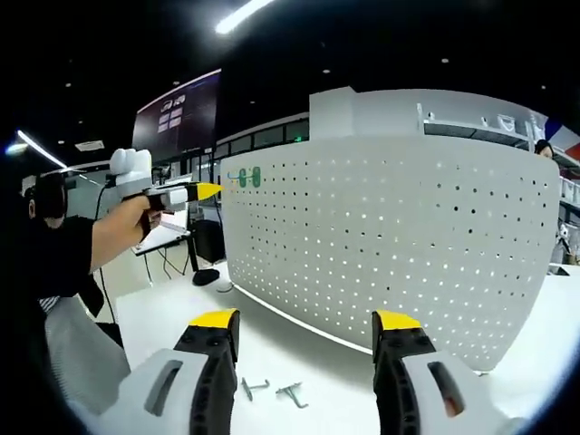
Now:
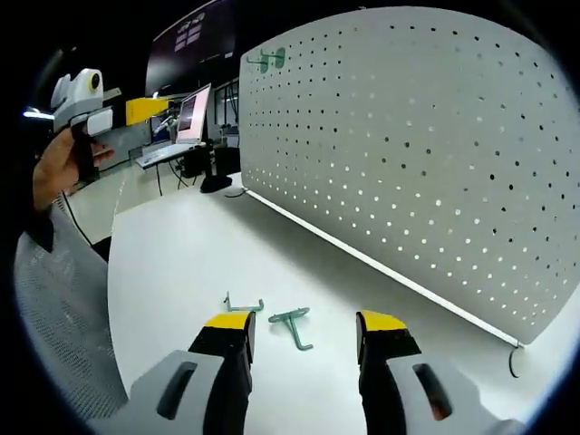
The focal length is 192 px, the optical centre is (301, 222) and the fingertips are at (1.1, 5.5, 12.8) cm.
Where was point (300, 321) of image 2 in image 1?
[297, 390]
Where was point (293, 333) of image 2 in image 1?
[293, 398]
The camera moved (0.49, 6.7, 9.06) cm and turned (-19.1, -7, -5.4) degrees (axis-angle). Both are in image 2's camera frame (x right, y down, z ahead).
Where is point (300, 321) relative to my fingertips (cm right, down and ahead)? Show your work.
Same point in image 1: (297, 390)
Lens distortion: too large to triangulate
Depth by eye ≈ 19.0 cm
Right of the camera ≈ -0.1 cm
Down from the camera ≈ 10.9 cm
From the fingertips = (right, down, depth) - fingertips = (-0.1, 10.9, 19.0) - (1.1, 5.5, 12.8) = (-1.2, 5.4, 6.2) cm
Would the fingertips close on that exact spot? no
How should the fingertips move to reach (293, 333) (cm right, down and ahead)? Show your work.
Same point in image 1: (293, 398)
Lens distortion: too large to triangulate
Depth by eye ≈ 17.6 cm
Right of the camera ≈ -0.8 cm
Down from the camera ≈ 11.7 cm
From the fingertips = (right, down, depth) - fingertips = (-0.8, 11.7, 17.6) - (1.1, 5.5, 12.8) = (-1.9, 6.2, 4.8) cm
Would the fingertips close on that exact spot? no
